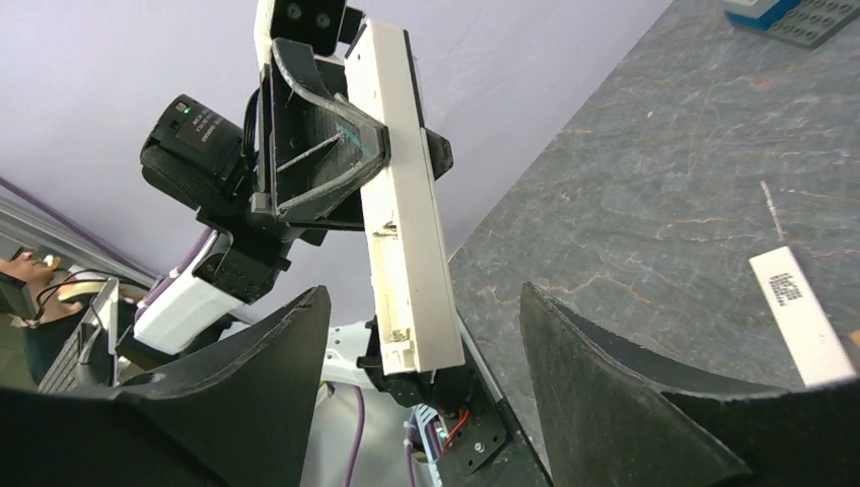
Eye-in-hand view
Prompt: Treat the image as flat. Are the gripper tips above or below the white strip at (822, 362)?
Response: above

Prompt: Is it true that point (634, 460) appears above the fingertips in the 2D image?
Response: no

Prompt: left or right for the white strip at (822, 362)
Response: right

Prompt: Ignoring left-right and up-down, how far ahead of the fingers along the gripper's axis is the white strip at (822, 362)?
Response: 1.8in

